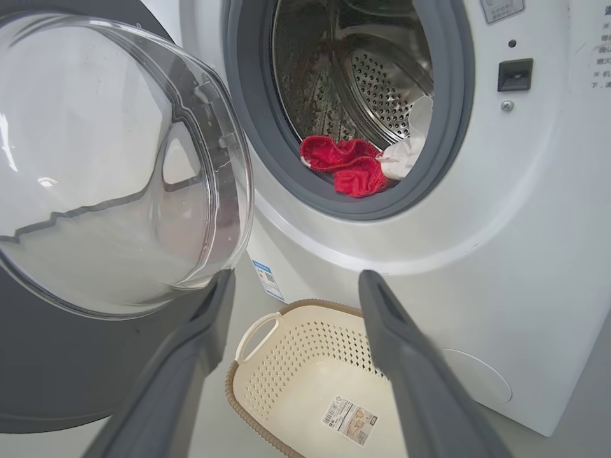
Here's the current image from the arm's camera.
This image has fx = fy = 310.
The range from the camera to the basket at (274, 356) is 51.1 cm.
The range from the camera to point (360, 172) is 44.0 cm.
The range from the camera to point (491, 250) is 28.9 cm.
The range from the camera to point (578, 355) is 28.7 cm.
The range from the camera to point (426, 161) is 29.7 cm.
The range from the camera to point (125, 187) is 22.9 cm.
